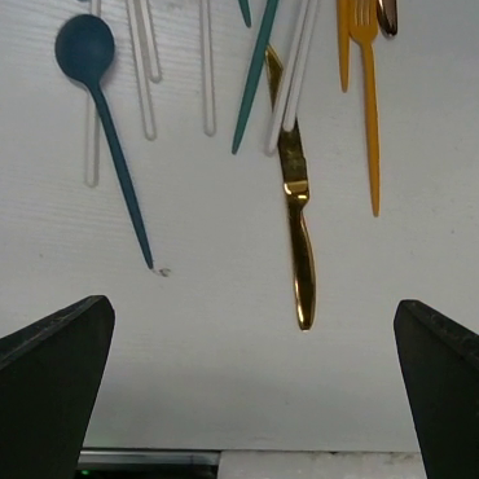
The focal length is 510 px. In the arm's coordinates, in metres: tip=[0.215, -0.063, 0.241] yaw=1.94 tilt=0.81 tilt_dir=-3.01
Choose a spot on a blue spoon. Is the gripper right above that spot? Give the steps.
Blue spoon: at (96, 74)
Spot straight below the gripper: (191, 241)
Error right in the picture ≈ -0.061 m
Error up in the picture ≈ 0.111 m
Picture right, in the arm's axes = (cos(yaw), sin(yaw)) = (cos(1.94), sin(1.94)) = (-0.361, 0.933)
Picture up, in the arm's axes = (-sin(yaw), cos(yaw)) = (-0.933, -0.361)
Move = error right × picture right + error up × picture up = -0.061 × (-0.361, 0.933) + 0.111 × (-0.933, -0.361) = (-0.082, -0.097) m
Target = tip + move = (0.215, -0.063) + (-0.082, -0.097) = (0.133, -0.160) m
Length of the move = √((-0.082)² + (-0.097)²) = 0.127 m
Lined up (within 0.02 m)? 0.127 ≥ 0.02, so no
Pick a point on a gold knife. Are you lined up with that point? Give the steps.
Gold knife: at (300, 229)
Spot straight below the gripper: (191, 241)
Error right in the picture ≈ 0.082 m
Error up in the picture ≈ 0.008 m
Picture right, in the arm's axes = (cos(yaw), sin(yaw)) = (cos(1.94), sin(1.94)) = (-0.361, 0.933)
Picture up, in the arm's axes = (-sin(yaw), cos(yaw)) = (-0.933, -0.361)
Move = error right × picture right + error up × picture up = 0.082 × (-0.361, 0.933) + 0.008 × (-0.933, -0.361) = (-0.037, 0.074) m
Target = tip + move = (0.215, -0.063) + (-0.037, 0.074) = (0.178, 0.011) m
Length of the move = √((-0.037)² + 0.074²) = 0.083 m
Lined up (within 0.02 m)? 0.083 ≥ 0.02, so no
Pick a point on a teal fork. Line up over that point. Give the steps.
Teal fork: at (264, 35)
Spot straight below the gripper: (191, 241)
Error right in the picture ≈ 0.053 m
Error up in the picture ≈ 0.146 m
Picture right, in the arm's axes = (cos(yaw), sin(yaw)) = (cos(1.94), sin(1.94)) = (-0.361, 0.933)
Picture up, in the arm's axes = (-sin(yaw), cos(yaw)) = (-0.933, -0.361)
Move = error right × picture right + error up × picture up = 0.053 × (-0.361, 0.933) + 0.146 × (-0.933, -0.361) = (-0.155, -0.003) m
Target = tip + move = (0.215, -0.063) + (-0.155, -0.003) = (0.060, -0.066) m
Length of the move = √((-0.155)² + (-0.003)²) = 0.155 m
Lined up to begin with (within 0.02 m)? 0.155 ≥ 0.02, so no
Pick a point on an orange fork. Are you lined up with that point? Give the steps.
Orange fork: at (368, 100)
Spot straight below the gripper: (191, 241)
Error right in the picture ≈ 0.133 m
Error up in the picture ≈ 0.104 m
Picture right, in the arm's axes = (cos(yaw), sin(yaw)) = (cos(1.94), sin(1.94)) = (-0.361, 0.933)
Picture up, in the arm's axes = (-sin(yaw), cos(yaw)) = (-0.933, -0.361)
Move = error right × picture right + error up × picture up = 0.133 × (-0.361, 0.933) + 0.104 × (-0.933, -0.361) = (-0.145, 0.087) m
Target = tip + move = (0.215, -0.063) + (-0.145, 0.087) = (0.070, 0.024) m
Length of the move = √((-0.145)² + 0.087²) = 0.169 m
Lined up (within 0.02 m)? 0.169 ≥ 0.02, so no
